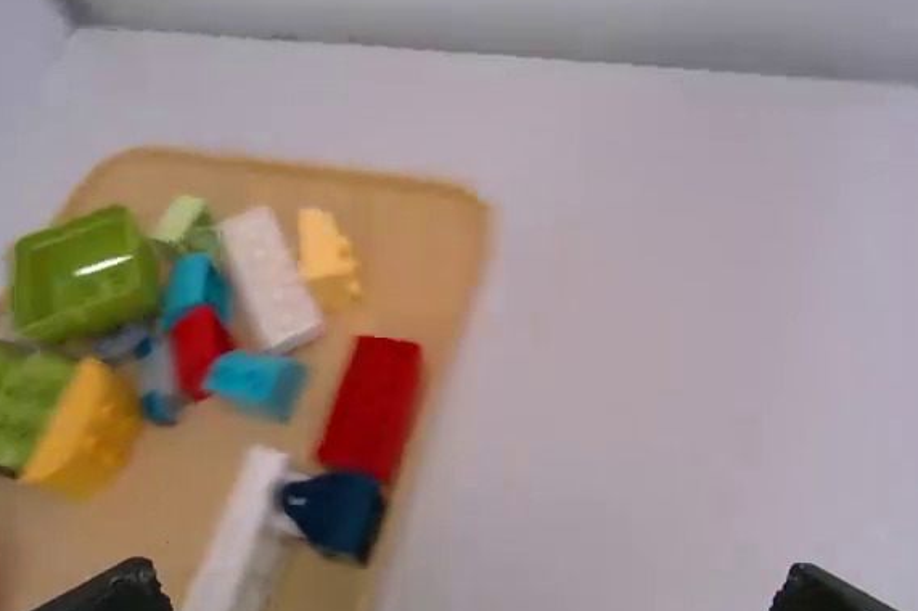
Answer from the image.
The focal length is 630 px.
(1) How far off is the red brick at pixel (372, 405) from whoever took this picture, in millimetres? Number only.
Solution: 278
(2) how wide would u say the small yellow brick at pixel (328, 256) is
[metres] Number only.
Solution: 0.028
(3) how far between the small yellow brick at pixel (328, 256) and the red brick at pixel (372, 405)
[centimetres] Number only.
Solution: 8.5
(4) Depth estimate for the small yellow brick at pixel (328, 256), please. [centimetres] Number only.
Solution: 31.3
